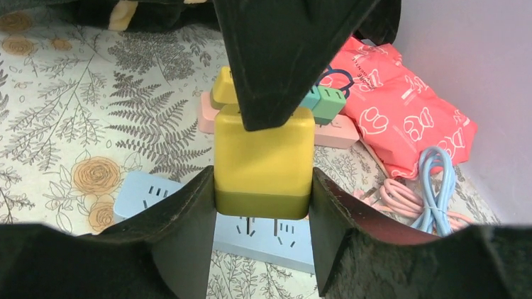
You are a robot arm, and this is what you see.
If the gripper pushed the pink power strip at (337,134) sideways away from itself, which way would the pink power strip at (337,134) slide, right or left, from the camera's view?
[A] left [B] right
B
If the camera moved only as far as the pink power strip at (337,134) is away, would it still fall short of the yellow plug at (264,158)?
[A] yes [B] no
B
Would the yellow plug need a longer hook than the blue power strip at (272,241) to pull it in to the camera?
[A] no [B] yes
A
